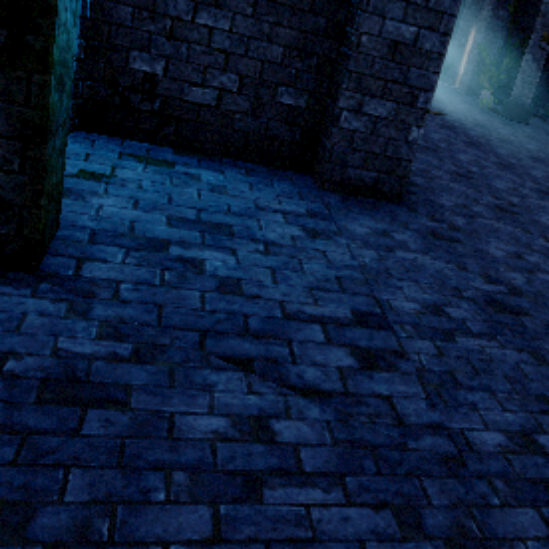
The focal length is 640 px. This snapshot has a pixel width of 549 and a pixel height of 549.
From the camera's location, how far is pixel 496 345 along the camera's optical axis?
4.33 metres

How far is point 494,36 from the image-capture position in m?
21.2

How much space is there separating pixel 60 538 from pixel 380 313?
8.84 feet

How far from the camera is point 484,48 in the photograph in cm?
2124

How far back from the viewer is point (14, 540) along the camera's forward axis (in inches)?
91.3

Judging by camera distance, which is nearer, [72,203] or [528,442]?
[528,442]

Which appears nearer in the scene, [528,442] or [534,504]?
[534,504]

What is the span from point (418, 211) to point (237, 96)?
2310mm

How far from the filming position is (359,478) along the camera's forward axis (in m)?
2.85

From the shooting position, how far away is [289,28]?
21.7ft

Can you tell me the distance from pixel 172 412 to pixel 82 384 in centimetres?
44

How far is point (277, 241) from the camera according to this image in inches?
209

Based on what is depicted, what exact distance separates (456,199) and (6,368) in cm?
603

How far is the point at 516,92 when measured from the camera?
58.1 feet

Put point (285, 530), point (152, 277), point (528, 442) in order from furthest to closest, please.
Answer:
1. point (152, 277)
2. point (528, 442)
3. point (285, 530)

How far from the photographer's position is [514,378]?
155 inches

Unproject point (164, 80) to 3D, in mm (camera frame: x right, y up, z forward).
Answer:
(-1063, 1978, 6747)

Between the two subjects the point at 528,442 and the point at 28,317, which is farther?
the point at 28,317

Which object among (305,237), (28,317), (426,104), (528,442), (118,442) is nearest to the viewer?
(118,442)

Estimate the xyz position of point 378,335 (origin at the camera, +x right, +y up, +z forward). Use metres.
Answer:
(0.71, -0.40, 4.15)

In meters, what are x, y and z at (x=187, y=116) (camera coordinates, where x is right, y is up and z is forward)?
(-0.85, 1.67, 6.93)

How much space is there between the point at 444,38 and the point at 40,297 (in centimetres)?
468

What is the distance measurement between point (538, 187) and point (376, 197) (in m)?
4.20
